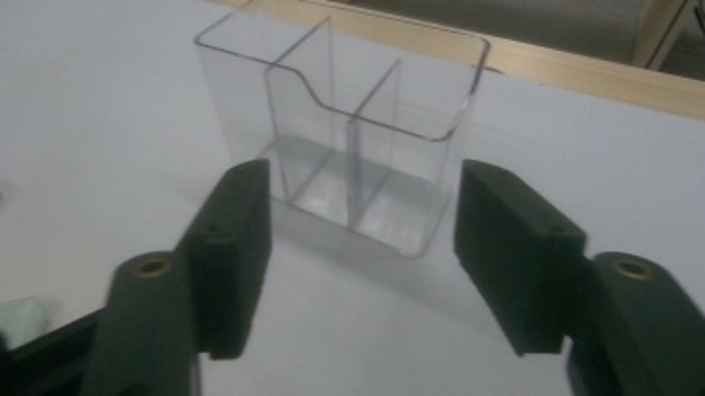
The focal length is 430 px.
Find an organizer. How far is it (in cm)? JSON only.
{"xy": [364, 158], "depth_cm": 19.5}
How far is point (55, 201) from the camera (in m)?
0.269
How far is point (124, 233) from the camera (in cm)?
24.9
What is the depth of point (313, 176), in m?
0.225
